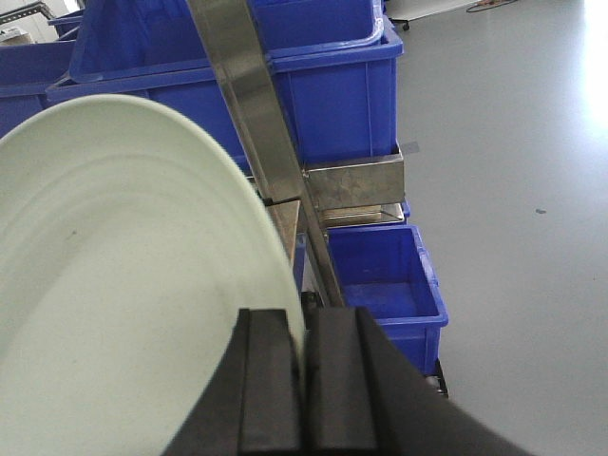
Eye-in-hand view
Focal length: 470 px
At which pixel can you see the green plate, and how far away, in centimetres?
(124, 286), 16 centimetres
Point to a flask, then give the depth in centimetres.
No flask visible
Is point (452, 181) out past 90 centimetres from the camera? True or false?
True
